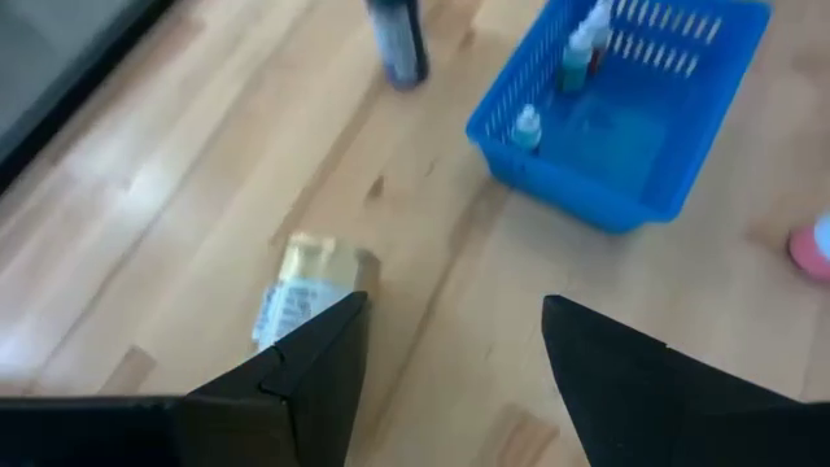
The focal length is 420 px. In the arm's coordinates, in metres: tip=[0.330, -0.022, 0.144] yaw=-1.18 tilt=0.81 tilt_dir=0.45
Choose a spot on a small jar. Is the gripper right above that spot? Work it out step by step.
Small jar: at (305, 288)
Where the gripper would land: (454, 382)
Offset right in the picture: about -0.071 m
Offset up in the picture: about 0.037 m
Picture right, in the arm's axes = (cos(yaw), sin(yaw)) = (cos(-1.18), sin(-1.18)) = (0.381, -0.925)
Picture up, in the arm's axes = (-sin(yaw), cos(yaw)) = (0.925, 0.381)
Move = offset right * picture right + offset up * picture up = -0.071 * (0.381, -0.925) + 0.037 * (0.925, 0.381) = (0.007, 0.080) m
New position = tip + move = (0.330, -0.022) + (0.007, 0.080) = (0.337, 0.058) m
Length of the move = sqrt(0.007^2 + 0.080^2) = 0.080 m
Lined up (within 0.02 m)? 0.080 >= 0.02, so no
